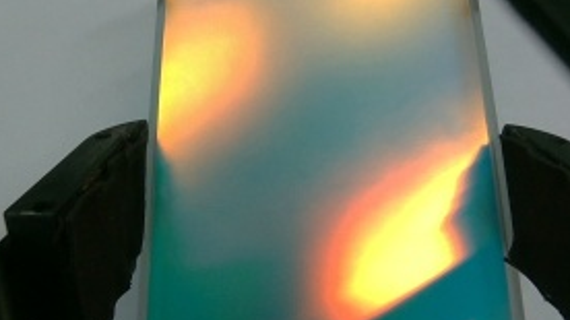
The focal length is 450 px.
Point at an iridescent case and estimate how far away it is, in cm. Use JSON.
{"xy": [327, 273], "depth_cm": 7.7}
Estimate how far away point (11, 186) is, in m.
0.165
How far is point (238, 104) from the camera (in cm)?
8.5
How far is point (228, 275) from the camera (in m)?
0.077
